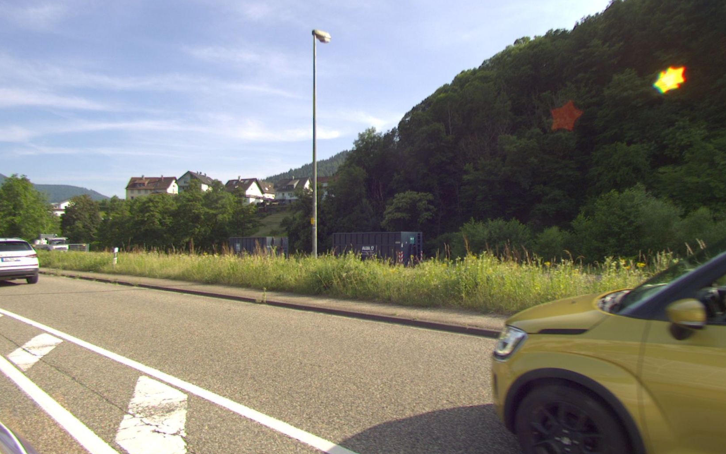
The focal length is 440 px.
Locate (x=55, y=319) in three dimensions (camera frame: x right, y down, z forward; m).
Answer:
(-6.04, 1.77, 8.76)

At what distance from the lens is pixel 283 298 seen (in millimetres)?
10104

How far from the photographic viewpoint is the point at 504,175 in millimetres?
76587

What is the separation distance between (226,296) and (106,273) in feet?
39.0

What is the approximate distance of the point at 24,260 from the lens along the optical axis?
14.5m

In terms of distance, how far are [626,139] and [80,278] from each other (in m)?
79.3

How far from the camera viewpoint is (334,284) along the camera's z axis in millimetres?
10533

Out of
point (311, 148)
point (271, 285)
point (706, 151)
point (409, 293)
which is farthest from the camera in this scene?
point (706, 151)

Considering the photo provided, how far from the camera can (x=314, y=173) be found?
47.1ft

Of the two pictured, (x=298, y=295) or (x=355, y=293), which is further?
(x=298, y=295)

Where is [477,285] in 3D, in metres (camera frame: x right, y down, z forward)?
(2.27, 1.13, 8.63)

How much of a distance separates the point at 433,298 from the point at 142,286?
10.1 m

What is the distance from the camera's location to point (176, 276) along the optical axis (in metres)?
15.6

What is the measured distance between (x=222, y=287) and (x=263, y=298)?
3519 millimetres

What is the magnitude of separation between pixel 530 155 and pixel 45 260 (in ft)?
244

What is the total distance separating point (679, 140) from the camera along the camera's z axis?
6613 cm

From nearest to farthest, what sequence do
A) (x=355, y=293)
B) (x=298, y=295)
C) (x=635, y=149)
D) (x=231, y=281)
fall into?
(x=355, y=293) → (x=298, y=295) → (x=231, y=281) → (x=635, y=149)

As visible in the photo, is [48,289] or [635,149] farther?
[635,149]

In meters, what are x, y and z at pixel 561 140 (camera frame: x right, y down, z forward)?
(33.77, -14.38, 74.39)

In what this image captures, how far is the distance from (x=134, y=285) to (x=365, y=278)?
8.70 m

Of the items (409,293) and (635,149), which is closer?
(409,293)

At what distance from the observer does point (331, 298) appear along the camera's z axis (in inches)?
396

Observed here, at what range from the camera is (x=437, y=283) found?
8953mm
